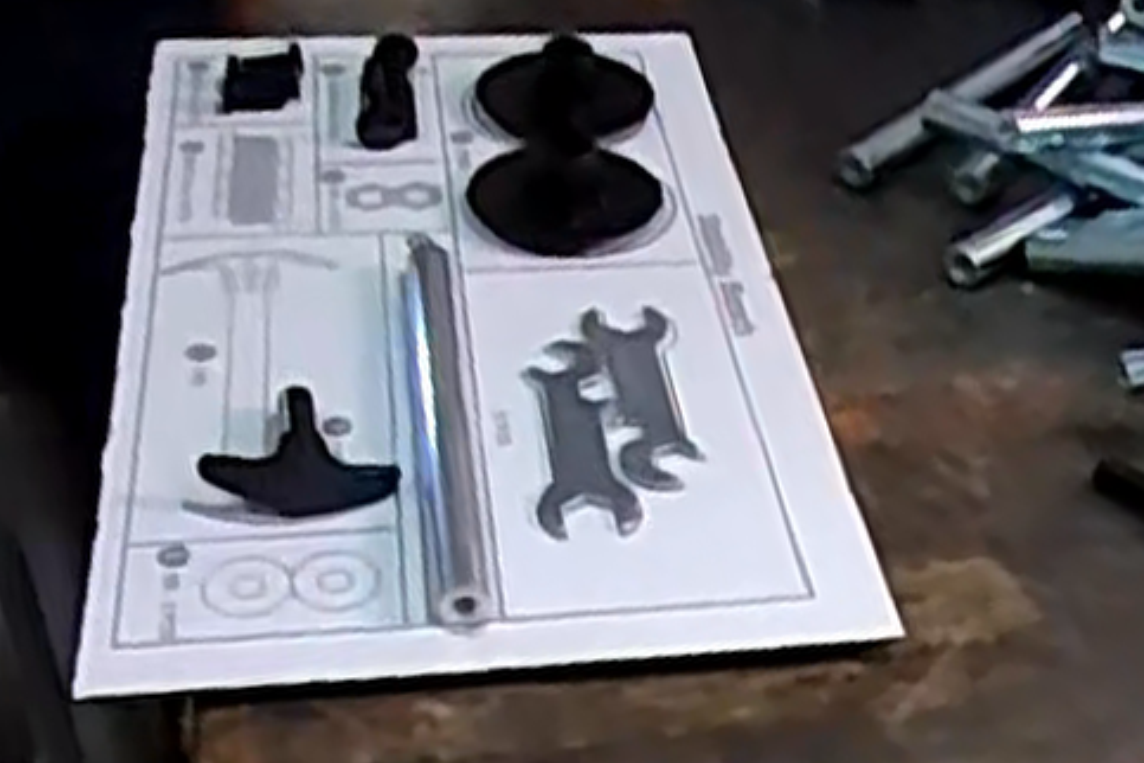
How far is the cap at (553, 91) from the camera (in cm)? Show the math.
Edges: (473, 91), (654, 91)
True size across the line of sight ≈ 7.2 cm
Size in the image = 654 - 473 = 181 px
Focal length ≈ 1850 px
Depth = focal length × true size / size in the image = 1850 × 7.2 / 181 = 73.6 cm
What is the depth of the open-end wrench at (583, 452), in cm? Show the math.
Edges: (551, 347), (566, 536)
True size across the line of sight ≈ 5.9 cm
Size in the image = √((566 - 551)² + (536 - 347)²) = 190 px
Depth = focal length × true size / size in the image = 1850 × 5.9 / 190 = 57.4 cm
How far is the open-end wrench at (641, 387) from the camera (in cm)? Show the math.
Edges: (640, 311), (681, 486)
True size across the line of sight ≈ 5.8 cm
Size in the image = √((681 - 640)² + (486 - 311)²) = 180 px
Depth = focal length × true size / size in the image = 1850 × 5.8 / 180 = 59.6 cm
